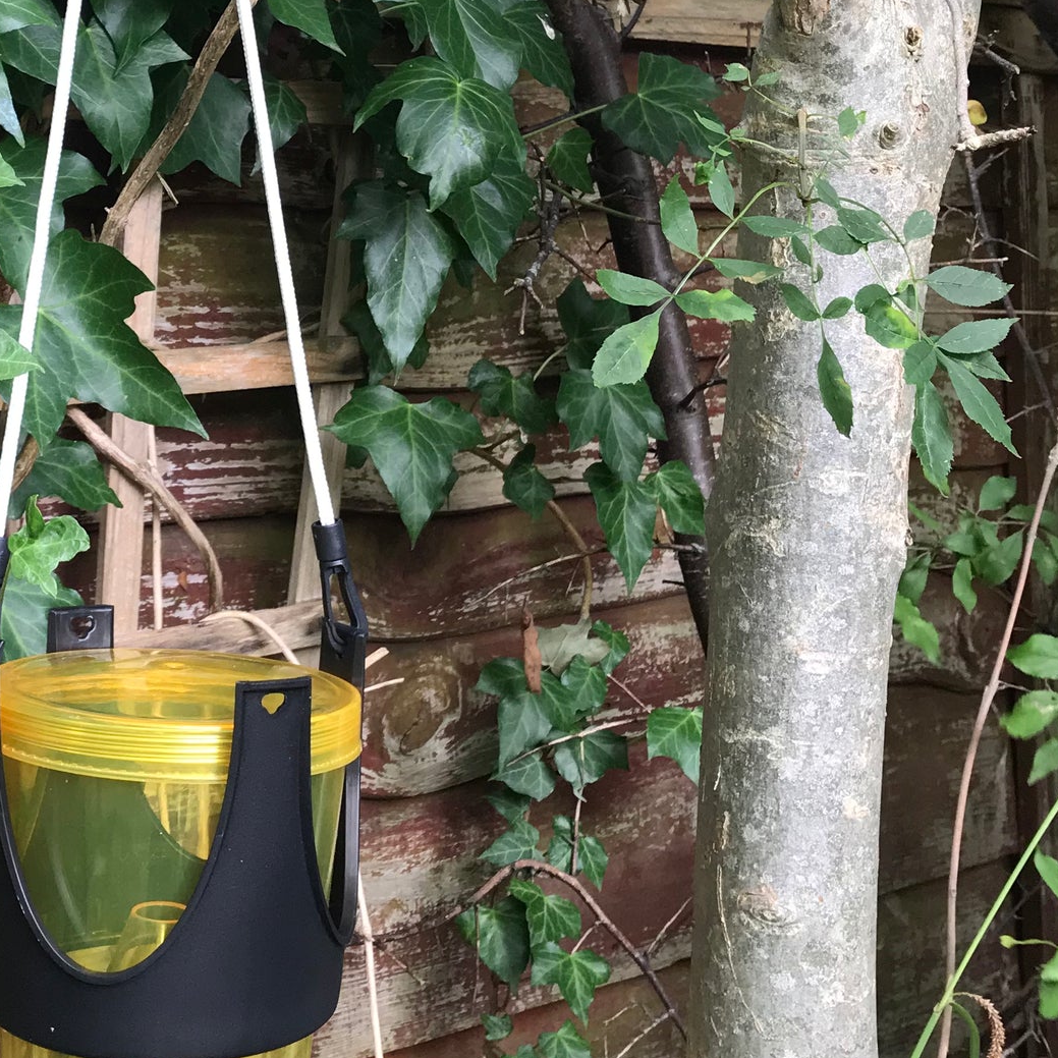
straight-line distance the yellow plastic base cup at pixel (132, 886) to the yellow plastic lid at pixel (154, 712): 2 in
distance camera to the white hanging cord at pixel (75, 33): 26 in
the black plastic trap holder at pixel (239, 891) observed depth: 24 in
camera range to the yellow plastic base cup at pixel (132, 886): 24 in
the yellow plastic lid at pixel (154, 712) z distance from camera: 26 in
